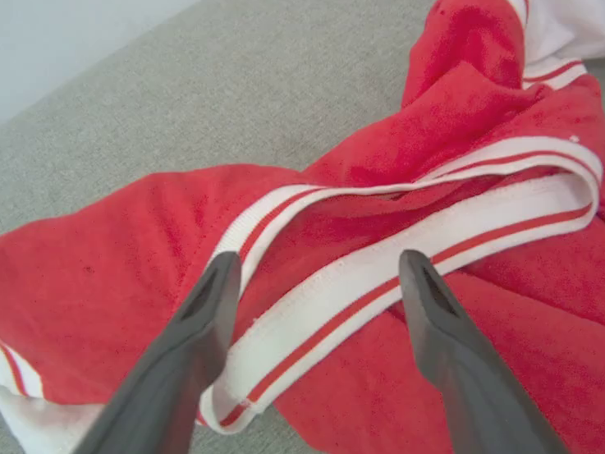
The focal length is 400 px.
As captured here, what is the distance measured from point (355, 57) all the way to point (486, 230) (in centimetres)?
14.3

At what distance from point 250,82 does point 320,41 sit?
5.3cm

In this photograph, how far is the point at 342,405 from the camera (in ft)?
0.47

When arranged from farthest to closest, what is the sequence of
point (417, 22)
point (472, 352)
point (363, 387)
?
point (417, 22), point (363, 387), point (472, 352)

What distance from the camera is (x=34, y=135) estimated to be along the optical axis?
0.28m

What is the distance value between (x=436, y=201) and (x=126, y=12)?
0.42 metres

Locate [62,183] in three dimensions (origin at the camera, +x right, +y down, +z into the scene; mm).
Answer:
(-135, -25, 238)

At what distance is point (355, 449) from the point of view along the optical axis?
137mm

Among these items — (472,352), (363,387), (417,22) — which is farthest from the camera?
(417,22)

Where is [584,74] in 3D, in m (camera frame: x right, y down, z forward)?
(0.132, -0.071, 0.174)

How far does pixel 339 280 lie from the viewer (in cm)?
14.9

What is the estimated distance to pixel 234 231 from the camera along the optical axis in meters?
0.14

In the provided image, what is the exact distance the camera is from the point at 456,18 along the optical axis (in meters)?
0.16

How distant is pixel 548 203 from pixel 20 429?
0.21m

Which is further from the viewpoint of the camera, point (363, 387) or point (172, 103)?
point (172, 103)

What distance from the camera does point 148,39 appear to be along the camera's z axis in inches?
12.34

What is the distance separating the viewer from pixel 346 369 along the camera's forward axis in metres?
0.14

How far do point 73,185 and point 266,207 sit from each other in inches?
5.79

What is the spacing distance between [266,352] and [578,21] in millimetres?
204

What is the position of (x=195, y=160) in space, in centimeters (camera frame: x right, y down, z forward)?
(-5.7, -3.5, 22.1)

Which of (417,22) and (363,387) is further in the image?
(417,22)

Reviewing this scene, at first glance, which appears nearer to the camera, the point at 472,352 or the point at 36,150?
the point at 472,352

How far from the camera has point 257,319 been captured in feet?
0.49
